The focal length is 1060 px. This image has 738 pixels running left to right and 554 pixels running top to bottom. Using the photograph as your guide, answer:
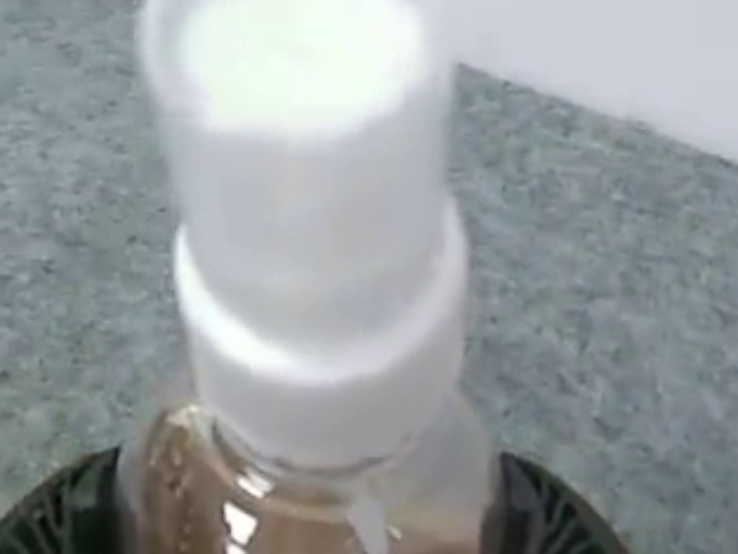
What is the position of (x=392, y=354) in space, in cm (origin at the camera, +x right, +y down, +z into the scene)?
(0.2, 0.7, 9.7)

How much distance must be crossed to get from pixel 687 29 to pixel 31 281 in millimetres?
180

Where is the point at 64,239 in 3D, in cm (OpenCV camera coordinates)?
(-7.4, -0.9, 25.7)

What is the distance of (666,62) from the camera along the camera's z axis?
0.954 feet

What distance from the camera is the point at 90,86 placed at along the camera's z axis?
0.29m

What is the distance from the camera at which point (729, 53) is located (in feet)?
0.92

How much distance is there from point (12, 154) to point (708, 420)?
0.604 ft

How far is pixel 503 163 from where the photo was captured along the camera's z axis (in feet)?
0.93

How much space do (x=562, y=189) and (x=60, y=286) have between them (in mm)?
129

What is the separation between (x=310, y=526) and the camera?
4.54 inches

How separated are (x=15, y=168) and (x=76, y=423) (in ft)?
0.27

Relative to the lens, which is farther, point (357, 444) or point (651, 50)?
point (651, 50)

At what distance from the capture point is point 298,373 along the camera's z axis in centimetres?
9.5

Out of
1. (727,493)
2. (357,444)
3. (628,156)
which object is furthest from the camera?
(628,156)

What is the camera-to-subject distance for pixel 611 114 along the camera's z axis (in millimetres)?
305

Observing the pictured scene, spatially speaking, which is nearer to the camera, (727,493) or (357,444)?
(357,444)

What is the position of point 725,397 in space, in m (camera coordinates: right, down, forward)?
(0.080, 0.027, 0.241)

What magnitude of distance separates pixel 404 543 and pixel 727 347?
15.4 cm

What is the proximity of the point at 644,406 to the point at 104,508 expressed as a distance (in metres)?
0.15

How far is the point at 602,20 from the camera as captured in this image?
0.956ft

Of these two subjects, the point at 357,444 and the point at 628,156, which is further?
the point at 628,156

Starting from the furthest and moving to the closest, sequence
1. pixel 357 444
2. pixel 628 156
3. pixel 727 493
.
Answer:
pixel 628 156, pixel 727 493, pixel 357 444

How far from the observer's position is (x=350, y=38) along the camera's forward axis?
7.8 centimetres
